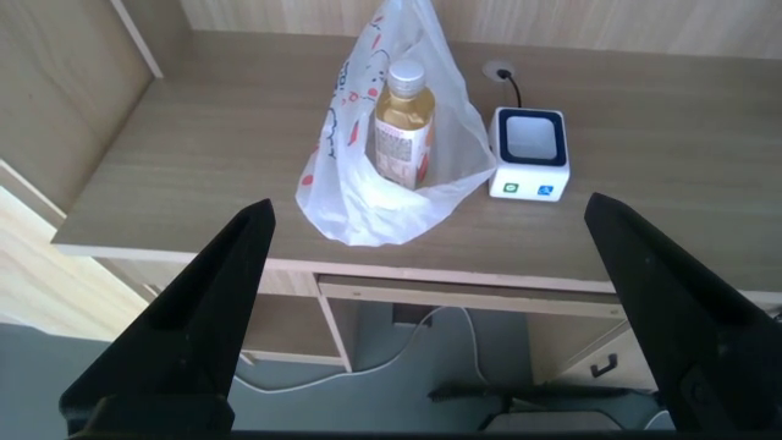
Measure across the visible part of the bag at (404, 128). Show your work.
True size: about 21.5 cm
Edge pixels: (332, 102), (494, 162)
Size in the image = sqrt((494 - 332)^2 + (162 - 102)^2) = 173 px
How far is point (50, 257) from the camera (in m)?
0.644
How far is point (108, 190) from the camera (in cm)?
55.1
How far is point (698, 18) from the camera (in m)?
0.666
